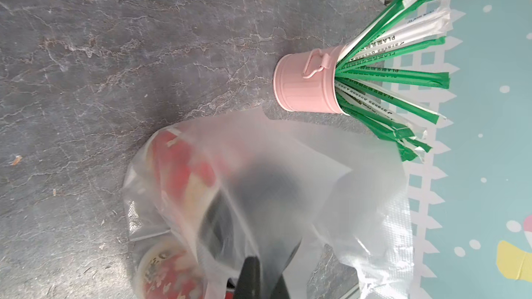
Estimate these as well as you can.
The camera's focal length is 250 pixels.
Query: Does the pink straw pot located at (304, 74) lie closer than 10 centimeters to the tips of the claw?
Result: nope
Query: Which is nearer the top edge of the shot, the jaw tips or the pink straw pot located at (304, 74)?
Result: the pink straw pot located at (304, 74)
